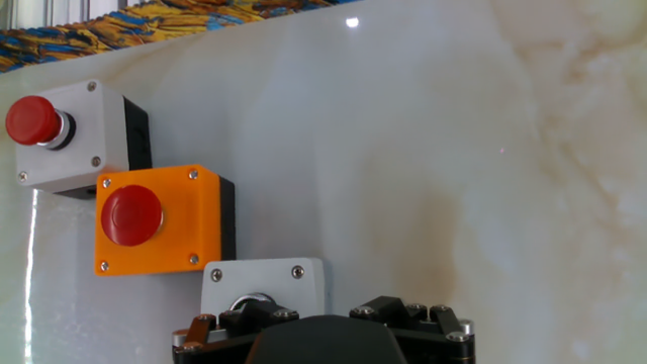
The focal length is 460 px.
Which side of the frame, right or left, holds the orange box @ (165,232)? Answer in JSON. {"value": "left"}
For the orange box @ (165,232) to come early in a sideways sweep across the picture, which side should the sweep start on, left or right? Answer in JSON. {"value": "left"}
